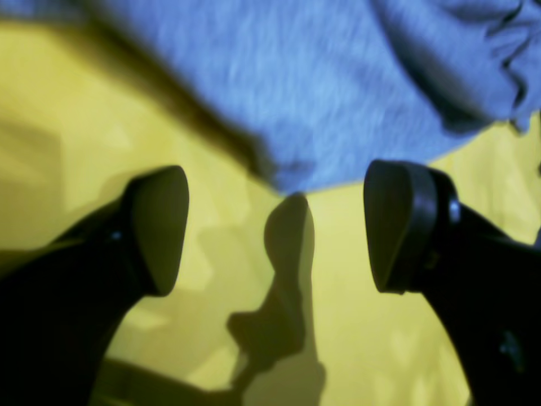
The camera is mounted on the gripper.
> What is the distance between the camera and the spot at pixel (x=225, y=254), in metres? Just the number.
0.123
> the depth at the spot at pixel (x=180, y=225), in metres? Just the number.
0.097
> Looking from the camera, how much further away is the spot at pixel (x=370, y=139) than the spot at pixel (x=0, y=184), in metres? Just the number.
0.081
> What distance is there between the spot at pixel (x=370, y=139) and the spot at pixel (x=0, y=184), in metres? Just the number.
0.160
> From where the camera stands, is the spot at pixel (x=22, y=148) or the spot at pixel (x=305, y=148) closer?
spot at pixel (x=22, y=148)
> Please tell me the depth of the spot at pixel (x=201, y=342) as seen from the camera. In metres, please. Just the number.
0.113
